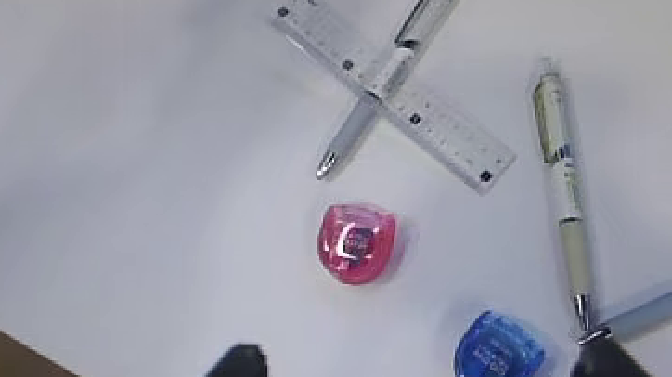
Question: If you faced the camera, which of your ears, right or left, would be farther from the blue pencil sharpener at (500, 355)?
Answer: right

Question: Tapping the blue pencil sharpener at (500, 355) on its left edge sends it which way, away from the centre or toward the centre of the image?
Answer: away from the centre

